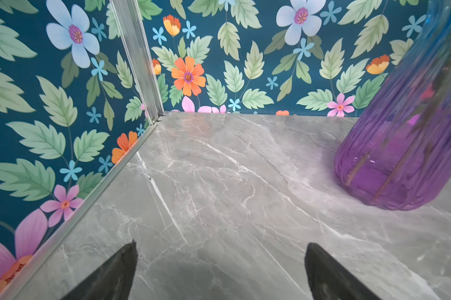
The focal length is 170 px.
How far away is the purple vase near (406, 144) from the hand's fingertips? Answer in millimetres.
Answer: about 202 mm
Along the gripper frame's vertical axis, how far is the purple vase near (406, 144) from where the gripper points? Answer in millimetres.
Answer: 21 mm up
